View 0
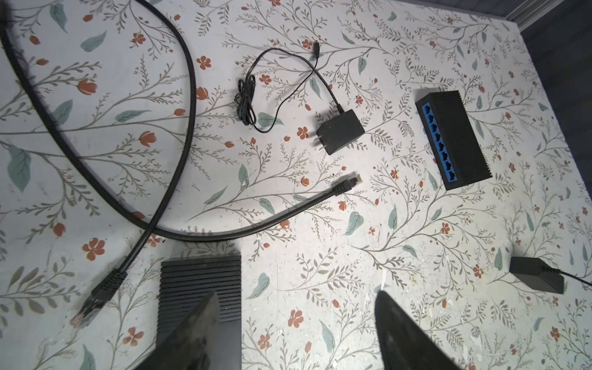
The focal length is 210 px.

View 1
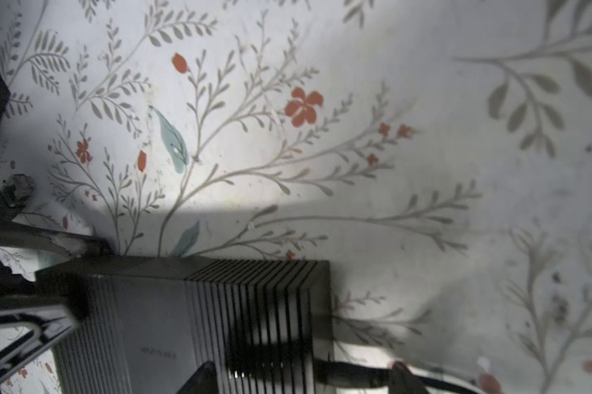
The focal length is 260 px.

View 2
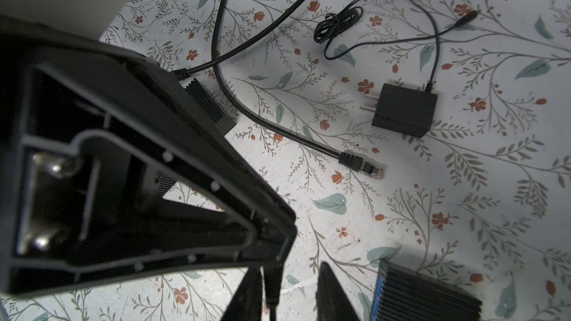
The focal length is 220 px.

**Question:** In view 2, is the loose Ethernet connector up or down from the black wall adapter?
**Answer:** Down

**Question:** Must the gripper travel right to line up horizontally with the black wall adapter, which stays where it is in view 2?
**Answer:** Yes

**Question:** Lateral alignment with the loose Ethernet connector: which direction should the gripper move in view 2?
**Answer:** Right

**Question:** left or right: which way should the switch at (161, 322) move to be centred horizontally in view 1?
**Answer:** Right

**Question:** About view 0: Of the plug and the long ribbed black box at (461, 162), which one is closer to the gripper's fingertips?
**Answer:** The plug

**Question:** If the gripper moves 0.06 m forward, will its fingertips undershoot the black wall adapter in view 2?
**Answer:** Yes

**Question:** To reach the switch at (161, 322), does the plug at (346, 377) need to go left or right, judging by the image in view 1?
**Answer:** Left

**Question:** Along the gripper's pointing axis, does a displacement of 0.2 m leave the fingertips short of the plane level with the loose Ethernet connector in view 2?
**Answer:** No

